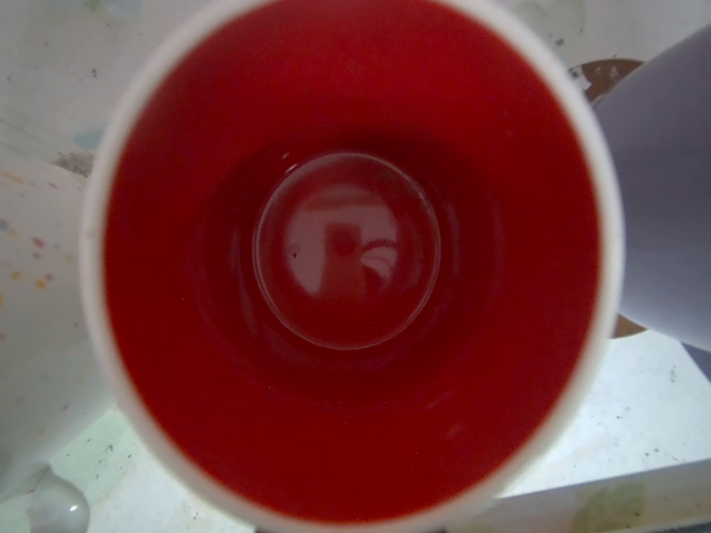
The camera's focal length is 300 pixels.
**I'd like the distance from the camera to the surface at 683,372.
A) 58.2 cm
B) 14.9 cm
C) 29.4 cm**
B

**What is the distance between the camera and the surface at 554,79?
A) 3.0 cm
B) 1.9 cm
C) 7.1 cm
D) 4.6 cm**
D

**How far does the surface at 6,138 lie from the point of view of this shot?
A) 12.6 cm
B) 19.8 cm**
A

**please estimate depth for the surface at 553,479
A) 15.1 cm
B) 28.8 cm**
A

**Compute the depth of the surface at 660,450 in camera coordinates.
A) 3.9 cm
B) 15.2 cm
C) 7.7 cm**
B

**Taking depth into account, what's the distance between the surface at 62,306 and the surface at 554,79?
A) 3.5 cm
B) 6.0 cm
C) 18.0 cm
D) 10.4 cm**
D

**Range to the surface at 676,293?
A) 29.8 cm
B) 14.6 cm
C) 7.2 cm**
C

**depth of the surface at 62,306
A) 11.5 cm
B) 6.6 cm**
B

